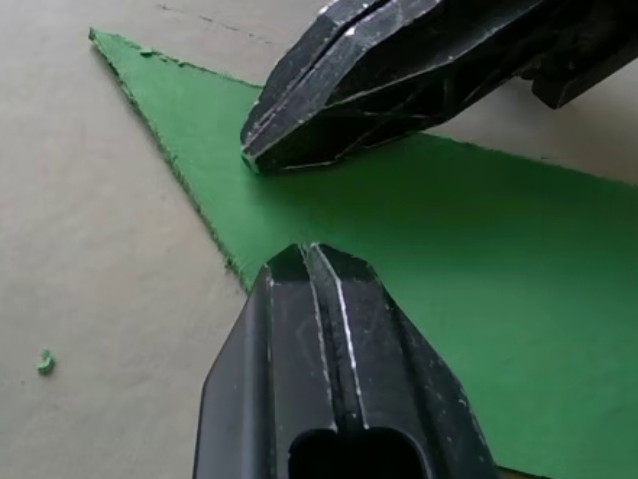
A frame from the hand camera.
**Question:** How far from the camera would you say the narrow pointed wedge at pixel (495, 272) is (mm)? Number only.
**Answer:** 116

**Question:** What's the depth to point (515, 368) (mm)? Number only.
**Answer:** 106

**Question:** Of point (405, 191) and point (151, 382), which is a longer way from the camera?
**Answer:** point (405, 191)

**Question:** How far into the scene is point (368, 269), counting from the camera (mm)? Number only.
**Answer:** 84

**Question:** Is point (520, 61) less than 50 millimetres out from the lens?
**Answer:** no

**Question:** What distance is point (337, 321) from the camera at (mm)? Number only.
**Answer:** 71

**Question:** Between point (520, 61) and the narrow pointed wedge at pixel (495, 272), how far is it (mm)? Number only.
**Answer:** 43

**Question:** Distance between point (151, 382) and point (368, 269) please
[mm] Number only.
**Answer:** 40

